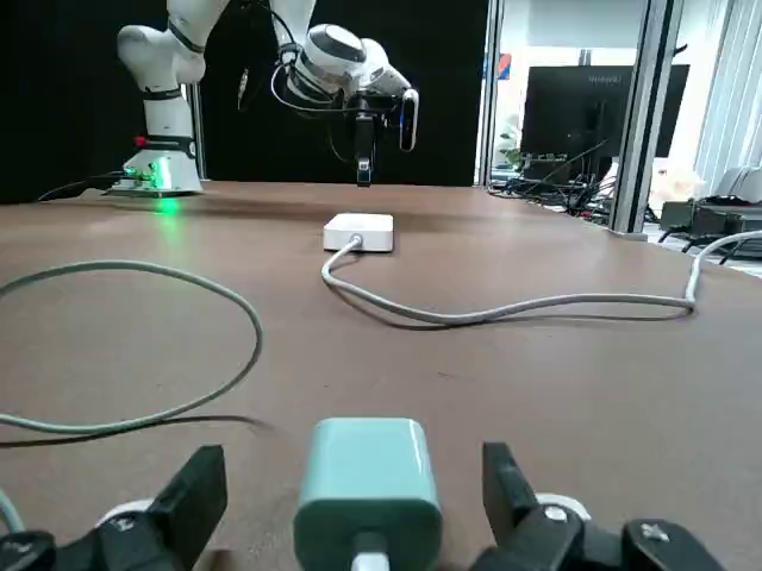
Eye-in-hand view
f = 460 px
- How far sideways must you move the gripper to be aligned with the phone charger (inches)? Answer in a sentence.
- The lateral shift required before the jaws line up with the phone charger is 0.1 inches right.
